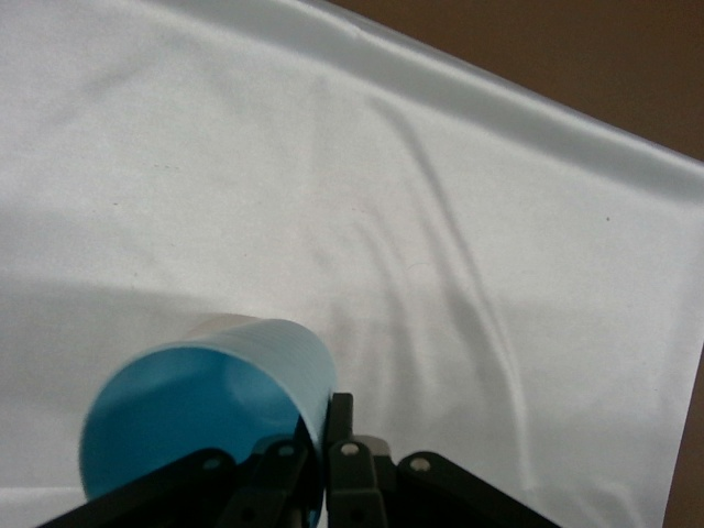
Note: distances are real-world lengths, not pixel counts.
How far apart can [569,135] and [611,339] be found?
7.45 inches

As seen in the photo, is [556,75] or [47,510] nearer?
[47,510]

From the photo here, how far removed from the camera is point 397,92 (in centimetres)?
31.4

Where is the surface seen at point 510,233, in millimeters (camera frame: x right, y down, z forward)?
(128, -29, 352)

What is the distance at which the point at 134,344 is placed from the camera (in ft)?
0.90

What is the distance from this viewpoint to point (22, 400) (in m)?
0.26

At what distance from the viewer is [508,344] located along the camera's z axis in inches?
14.17

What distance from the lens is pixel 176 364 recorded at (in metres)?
0.17

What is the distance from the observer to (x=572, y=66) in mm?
355

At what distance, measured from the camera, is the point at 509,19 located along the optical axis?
335 millimetres

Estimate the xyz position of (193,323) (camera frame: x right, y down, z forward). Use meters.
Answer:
(-0.109, 0.037, 0.285)

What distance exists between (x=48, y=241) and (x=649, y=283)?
1.597 ft

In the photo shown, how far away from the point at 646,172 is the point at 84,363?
47.5 cm

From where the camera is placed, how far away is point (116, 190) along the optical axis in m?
0.27

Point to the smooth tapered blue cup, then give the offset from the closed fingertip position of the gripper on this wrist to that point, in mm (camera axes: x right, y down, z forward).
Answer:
[210,413], offset (-54, 2, 25)

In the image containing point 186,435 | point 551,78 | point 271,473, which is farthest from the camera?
point 551,78

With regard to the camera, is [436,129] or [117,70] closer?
[117,70]

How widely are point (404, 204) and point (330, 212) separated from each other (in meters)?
0.06
